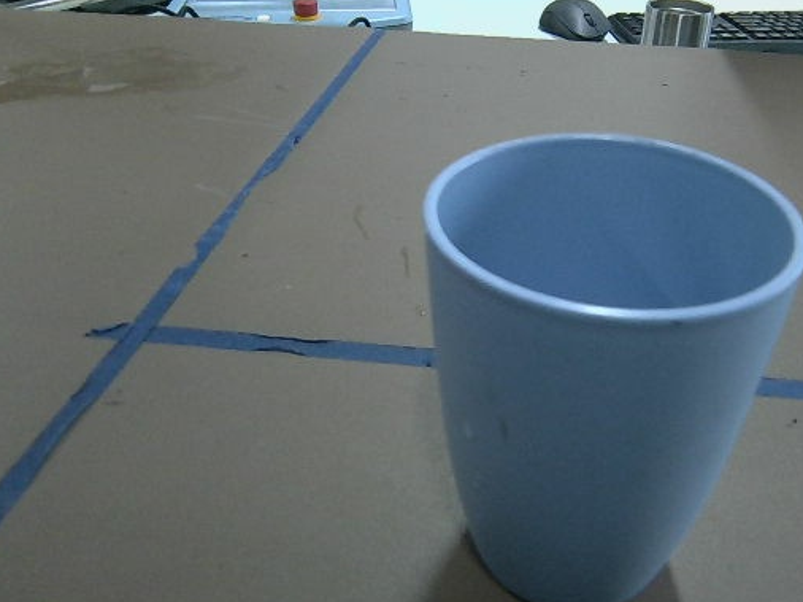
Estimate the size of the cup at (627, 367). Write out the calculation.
True size ≈ 11.5 cm
Opposite edges: (608, 135), (646, 583)
Size in the image = √((646 − 608)² + (583 − 135)²) = 450 px
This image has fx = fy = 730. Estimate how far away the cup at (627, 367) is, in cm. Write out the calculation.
Distance from the camera = focal length × true size / size in the image = 730 × 11.5 / 450 = 18.7 cm
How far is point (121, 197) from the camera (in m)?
0.37
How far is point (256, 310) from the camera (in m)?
0.30
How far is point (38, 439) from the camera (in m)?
0.24
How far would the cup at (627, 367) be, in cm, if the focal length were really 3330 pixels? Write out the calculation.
Distance from the camera = focal length × true size / size in the image = 3330 × 11.5 / 450 = 85.1 cm
